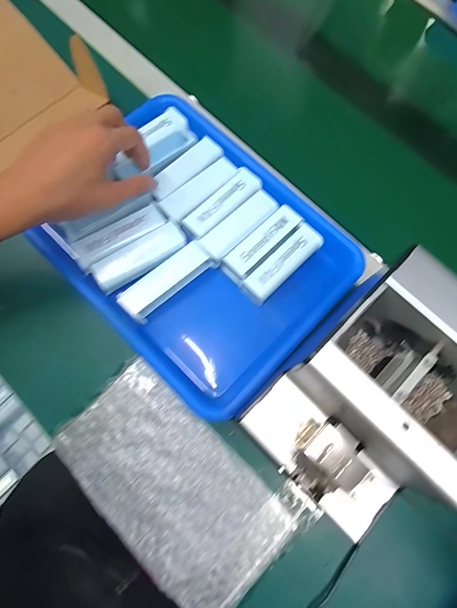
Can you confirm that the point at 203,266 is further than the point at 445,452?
Yes

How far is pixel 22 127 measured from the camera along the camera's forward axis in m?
0.42

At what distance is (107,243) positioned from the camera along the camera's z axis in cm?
36.2

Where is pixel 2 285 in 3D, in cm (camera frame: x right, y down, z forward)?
(-24.1, -2.0, 35.9)

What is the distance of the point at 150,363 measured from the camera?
1.159 feet

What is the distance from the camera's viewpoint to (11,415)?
0.72m

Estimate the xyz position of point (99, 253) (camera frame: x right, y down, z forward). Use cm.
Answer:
(-13.7, -5.4, 35.8)

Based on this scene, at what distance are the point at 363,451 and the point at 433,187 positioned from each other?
97.2 cm

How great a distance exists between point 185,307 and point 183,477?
0.555 feet

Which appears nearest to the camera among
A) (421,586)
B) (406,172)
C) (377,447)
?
(377,447)

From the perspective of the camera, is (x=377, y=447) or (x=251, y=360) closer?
(x=377, y=447)

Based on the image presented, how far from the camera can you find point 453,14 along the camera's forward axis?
545 mm

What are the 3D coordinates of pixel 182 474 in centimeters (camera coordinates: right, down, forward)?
(-4.4, 16.4, 32.4)

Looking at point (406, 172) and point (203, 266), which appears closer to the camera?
point (203, 266)

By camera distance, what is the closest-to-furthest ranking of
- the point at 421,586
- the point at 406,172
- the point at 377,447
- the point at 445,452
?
the point at 445,452 < the point at 377,447 < the point at 421,586 < the point at 406,172

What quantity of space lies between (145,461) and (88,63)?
17.80 inches

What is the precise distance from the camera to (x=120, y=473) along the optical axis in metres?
0.32

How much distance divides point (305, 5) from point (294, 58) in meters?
0.12

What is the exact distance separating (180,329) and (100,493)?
0.564ft

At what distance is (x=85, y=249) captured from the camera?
1.174 feet

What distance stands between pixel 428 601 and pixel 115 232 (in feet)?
1.51

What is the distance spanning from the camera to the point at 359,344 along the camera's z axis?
313 millimetres

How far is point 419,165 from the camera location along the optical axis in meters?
0.97
